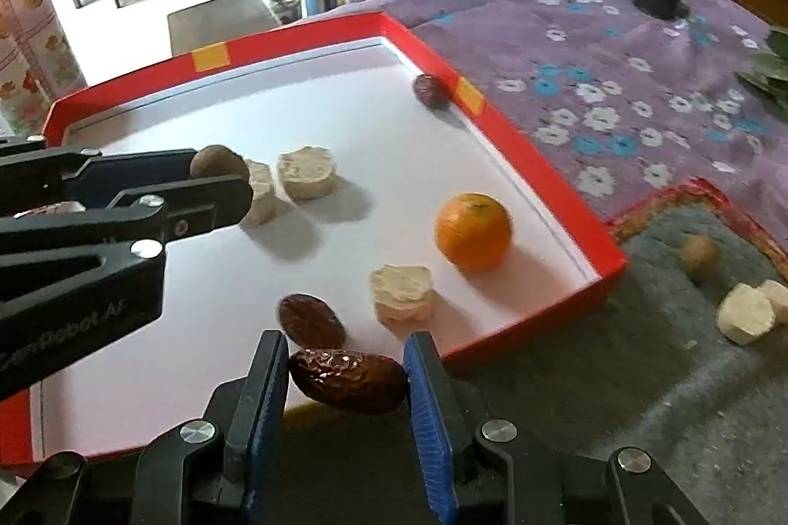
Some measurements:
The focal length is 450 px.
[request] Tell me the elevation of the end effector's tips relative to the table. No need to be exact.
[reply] Roughly 50mm
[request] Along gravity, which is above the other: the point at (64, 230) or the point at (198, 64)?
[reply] The point at (64, 230)
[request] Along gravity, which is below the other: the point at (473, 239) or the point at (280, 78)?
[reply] The point at (280, 78)
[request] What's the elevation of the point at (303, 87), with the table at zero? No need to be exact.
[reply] Roughly 0mm
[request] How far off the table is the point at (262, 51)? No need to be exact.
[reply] Roughly 15mm
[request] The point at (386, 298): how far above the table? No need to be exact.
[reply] Roughly 19mm
